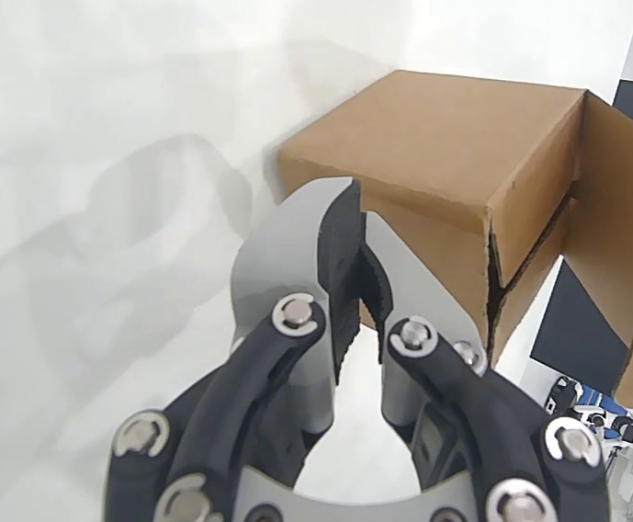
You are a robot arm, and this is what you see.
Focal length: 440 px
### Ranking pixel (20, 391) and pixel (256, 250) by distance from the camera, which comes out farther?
Pixel (20, 391).

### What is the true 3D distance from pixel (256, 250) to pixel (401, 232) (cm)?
6.1 cm.

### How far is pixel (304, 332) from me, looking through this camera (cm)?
8.1 cm.

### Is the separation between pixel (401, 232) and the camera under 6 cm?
No.

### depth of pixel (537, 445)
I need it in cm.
7.0 cm.

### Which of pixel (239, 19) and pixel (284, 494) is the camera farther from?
Pixel (239, 19).

